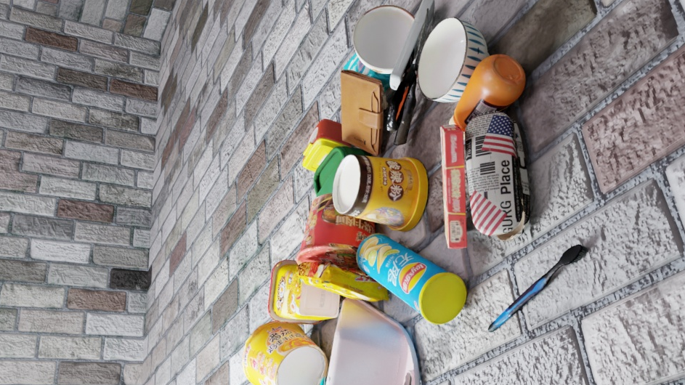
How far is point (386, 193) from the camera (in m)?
0.981
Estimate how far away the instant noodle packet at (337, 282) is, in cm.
107.6
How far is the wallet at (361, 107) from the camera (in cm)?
116.4
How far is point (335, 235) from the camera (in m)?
1.069
